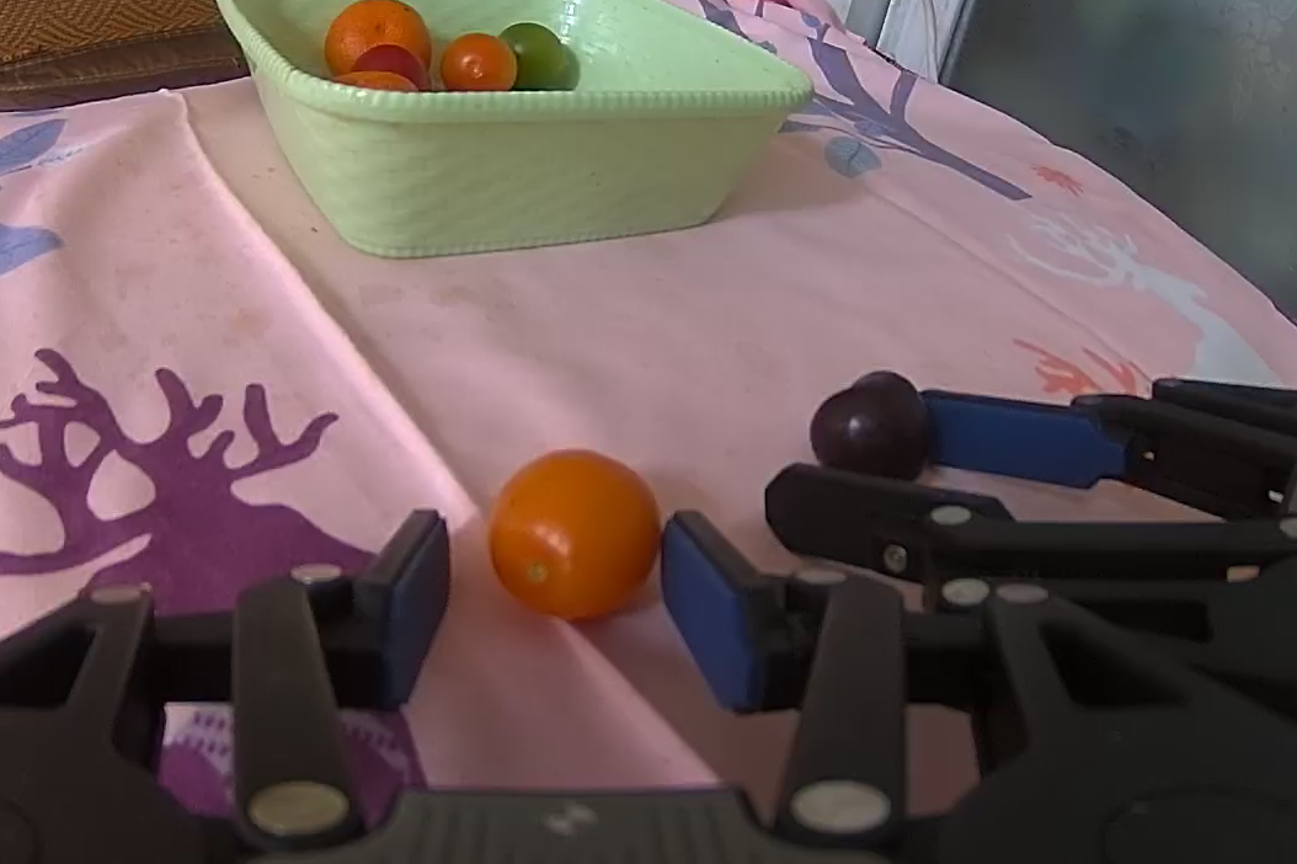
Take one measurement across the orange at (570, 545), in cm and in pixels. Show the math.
True span ≈ 2.8 cm
Endpoints: (548, 613), (601, 454)
Apparent span = √((601 - 548)² + (613 - 454)²) = 168 px
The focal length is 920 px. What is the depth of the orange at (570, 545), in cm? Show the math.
Distance from the camera = focal length × true span / apparent span = 920 × 2.8 / 168 = 15.3 cm
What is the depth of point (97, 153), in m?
0.273
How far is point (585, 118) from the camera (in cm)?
23.7
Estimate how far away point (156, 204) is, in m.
0.256
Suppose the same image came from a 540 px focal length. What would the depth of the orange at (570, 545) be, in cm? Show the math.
Distance from the camera = focal length × true span / apparent span = 540 × 2.8 / 168 = 9.0 cm
